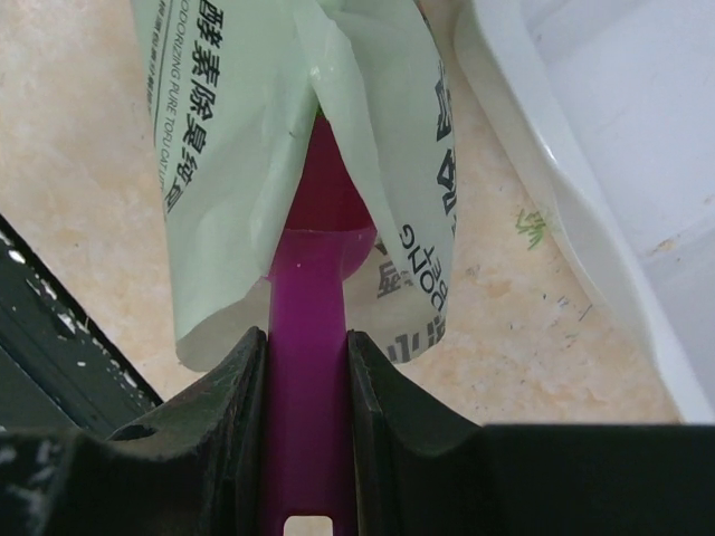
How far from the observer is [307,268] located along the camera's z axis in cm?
14.7

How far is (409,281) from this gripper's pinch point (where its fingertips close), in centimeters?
3.9

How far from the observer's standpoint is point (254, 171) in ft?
0.444

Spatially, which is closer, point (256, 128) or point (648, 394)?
point (256, 128)

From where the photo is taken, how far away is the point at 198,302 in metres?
0.155

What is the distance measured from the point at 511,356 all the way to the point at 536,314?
0.041 meters

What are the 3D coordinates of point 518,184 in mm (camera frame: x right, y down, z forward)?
(116, -60, 356)

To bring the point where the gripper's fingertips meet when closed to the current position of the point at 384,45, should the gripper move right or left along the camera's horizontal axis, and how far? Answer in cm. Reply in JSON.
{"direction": "right", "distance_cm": 2.1}

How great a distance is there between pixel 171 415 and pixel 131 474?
0.137 ft

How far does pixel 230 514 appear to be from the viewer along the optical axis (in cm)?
7.1

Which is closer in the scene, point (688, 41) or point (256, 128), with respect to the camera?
point (256, 128)

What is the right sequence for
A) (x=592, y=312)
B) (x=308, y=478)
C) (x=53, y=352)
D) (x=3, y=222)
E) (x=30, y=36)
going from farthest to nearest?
(x=592, y=312), (x=53, y=352), (x=3, y=222), (x=30, y=36), (x=308, y=478)

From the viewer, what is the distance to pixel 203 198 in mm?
154

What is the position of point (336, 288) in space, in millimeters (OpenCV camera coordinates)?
(-6, 6, 143)

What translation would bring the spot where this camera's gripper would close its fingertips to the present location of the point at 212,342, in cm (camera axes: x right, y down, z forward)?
(-3.7, 0.5, 1.8)

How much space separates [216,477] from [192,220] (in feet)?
0.370

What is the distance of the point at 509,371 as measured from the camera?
0.405m

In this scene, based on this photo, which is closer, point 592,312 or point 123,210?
point 123,210

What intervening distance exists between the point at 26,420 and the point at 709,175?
55.7cm

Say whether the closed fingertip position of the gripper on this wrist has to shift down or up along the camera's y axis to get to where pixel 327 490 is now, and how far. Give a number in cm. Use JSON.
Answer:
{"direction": "down", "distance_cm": 2.6}

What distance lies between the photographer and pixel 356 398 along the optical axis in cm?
10.4

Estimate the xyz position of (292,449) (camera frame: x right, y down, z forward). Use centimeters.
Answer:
(-1.5, 4.0, 10.5)

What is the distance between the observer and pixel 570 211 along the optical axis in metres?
0.222

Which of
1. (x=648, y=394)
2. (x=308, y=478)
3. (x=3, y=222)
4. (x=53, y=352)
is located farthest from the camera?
(x=648, y=394)

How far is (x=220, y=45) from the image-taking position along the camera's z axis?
14.1cm

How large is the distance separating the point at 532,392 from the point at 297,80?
0.370 m

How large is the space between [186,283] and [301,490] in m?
0.086
